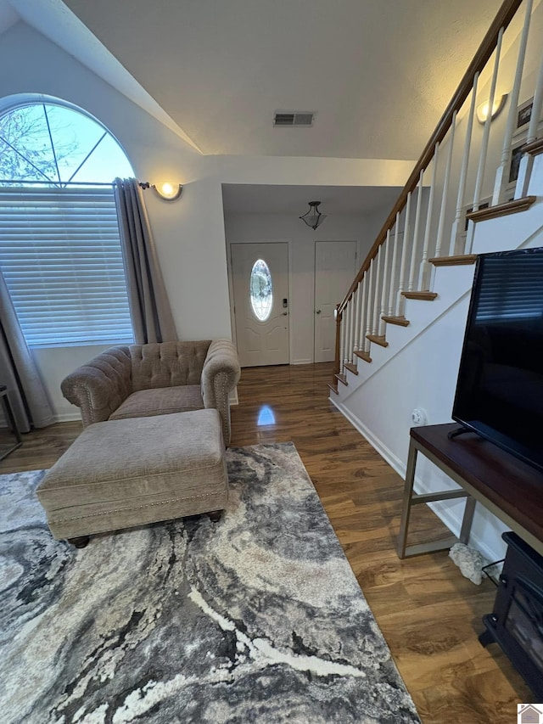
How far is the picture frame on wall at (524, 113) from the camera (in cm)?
204.3
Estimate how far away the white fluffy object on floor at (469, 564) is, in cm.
133.5
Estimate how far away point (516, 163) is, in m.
2.03
